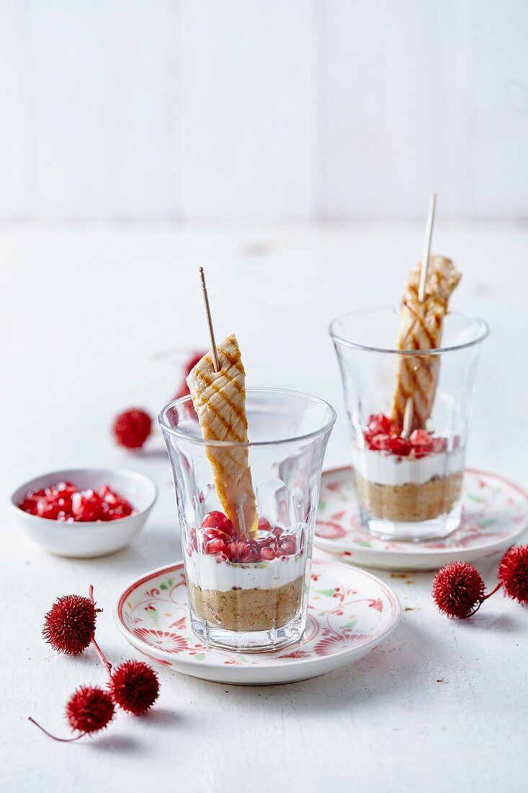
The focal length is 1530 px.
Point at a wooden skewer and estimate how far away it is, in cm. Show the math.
Location: (420, 298)
Edges: (406, 435), (432, 192)
Size in pixels = √((432 − 406)² + (435 − 192)²) = 244 px
Real size ≈ 12.0 cm
Depth = focal length × real size ÷ size in pixels = 1530 × 12.0 ÷ 244 = 75.2 cm
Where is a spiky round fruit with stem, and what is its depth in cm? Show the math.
Location: (86, 712)
Edges: (46, 734), (111, 698)
Size in pixels = √((111 − 46)² + (734 − 698)²) = 74 px
Real size ≈ 2.9 cm
Depth = focal length × real size ÷ size in pixels = 1530 × 2.9 ÷ 74 = 60.0 cm
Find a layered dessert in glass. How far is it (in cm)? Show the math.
Location: (245, 502)
Edges: (233, 335), (254, 649)
Size in pixels = √((254 − 233)² + (649 − 335)²) = 315 px
Real size ≈ 13.3 cm
Depth = focal length × real size ÷ size in pixels = 1530 × 13.3 ÷ 315 = 64.6 cm
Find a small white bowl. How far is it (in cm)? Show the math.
Location: (88, 530)
Edges: (18, 525), (155, 499)
Size in pixels = √((155 − 18)² + (525 − 499)²) = 139 px
Real size ≈ 6.7 cm
Depth = focal length × real size ÷ size in pixels = 1530 × 6.7 ÷ 139 = 73.7 cm
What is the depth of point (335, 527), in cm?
76.6
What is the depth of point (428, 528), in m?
0.759
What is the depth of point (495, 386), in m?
0.978
